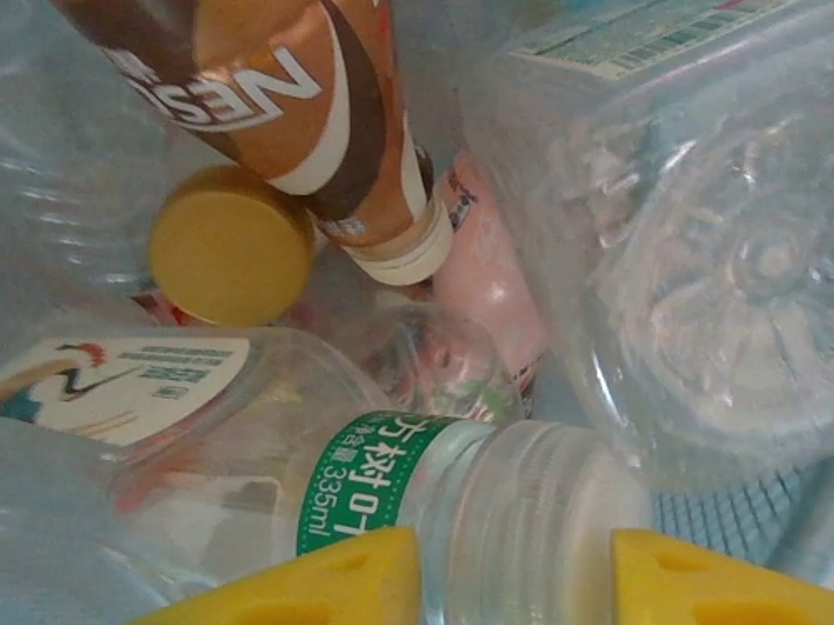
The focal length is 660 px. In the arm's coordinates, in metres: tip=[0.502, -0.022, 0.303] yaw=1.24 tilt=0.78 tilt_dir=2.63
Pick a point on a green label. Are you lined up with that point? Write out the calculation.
Green label: pixel (366, 467)
Spot straight below the gripper: (509, 562)
Error right in the picture: about -0.022 m
Error up in the picture: about 0.015 m
Picture right, in the arm's axes = (cos(yaw), sin(yaw)) = (cos(1.24), sin(1.24)) = (0.325, 0.946)
Picture up, in the arm's axes = (-sin(yaw), cos(yaw)) = (-0.946, 0.325)
Move = error right * picture right + error up * picture up = -0.022 * (0.325, 0.946) + 0.015 * (-0.946, 0.325) = (-0.021, -0.016) m
New position = tip + move = (0.502, -0.022) + (-0.021, -0.016) = (0.481, -0.038) m
Distance to move = sqrt((-0.021)^2 + (-0.016)^2) = 0.026 m
Lined up (within 0.02 m)? 0.026 >= 0.02, so no
